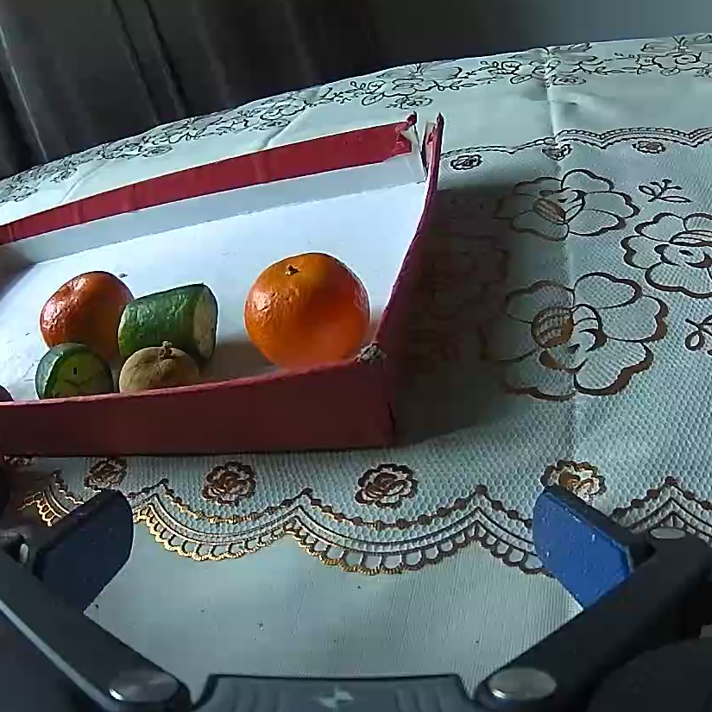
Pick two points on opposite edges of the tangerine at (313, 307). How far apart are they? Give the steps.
Real size ≈ 4.4 cm
Endpoints: (244, 317), (367, 300)
Size in pixels = sqrt((367 - 244)^2 + (317 - 300)^2) = 124 px
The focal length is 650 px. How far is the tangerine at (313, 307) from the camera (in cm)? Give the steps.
Distance = focal length * real size / size in pixels = 650 * 4.4 / 124 = 23.1 cm
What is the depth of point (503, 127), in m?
0.38
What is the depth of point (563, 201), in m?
0.29
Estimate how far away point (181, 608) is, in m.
0.17
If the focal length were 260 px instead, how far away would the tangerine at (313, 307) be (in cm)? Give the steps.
Distance = focal length * real size / size in pixels = 260 * 4.4 / 124 = 9.2 cm
